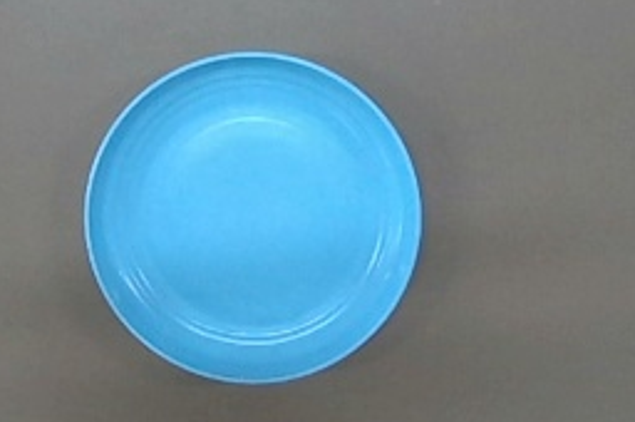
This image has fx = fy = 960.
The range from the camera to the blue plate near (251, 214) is 583 millimetres.
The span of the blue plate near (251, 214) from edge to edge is 197 millimetres.
